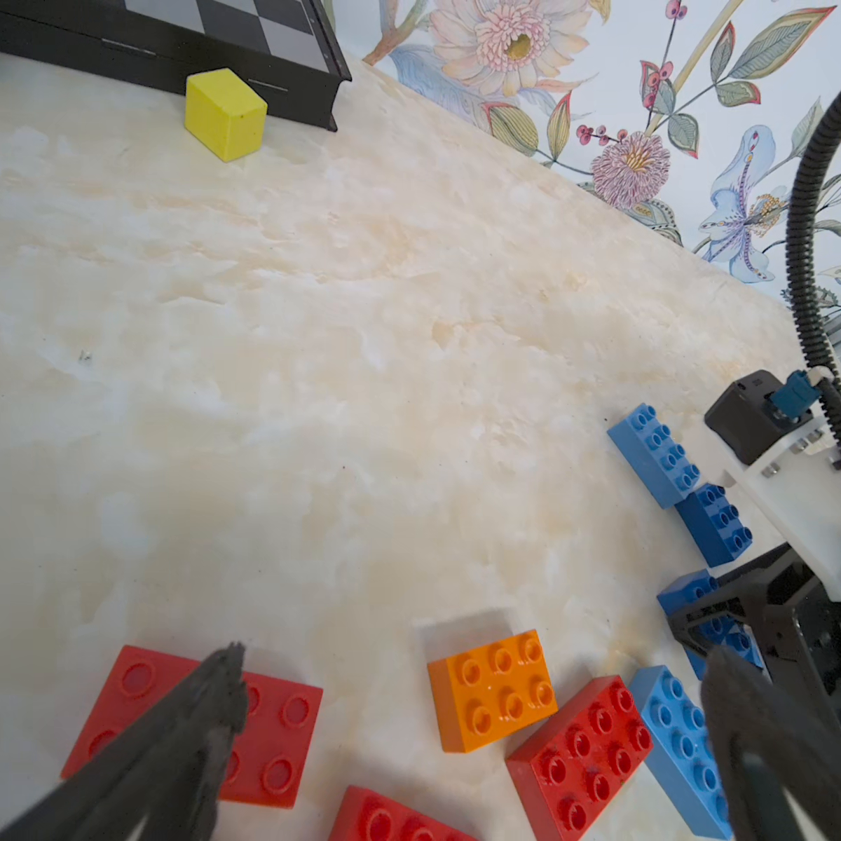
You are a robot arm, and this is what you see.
Give me a length estimate for the orange brick @ x=488, y=685. 49 millimetres
Give the depth of the orange brick @ x=488, y=685 relative to the camera. 189 millimetres
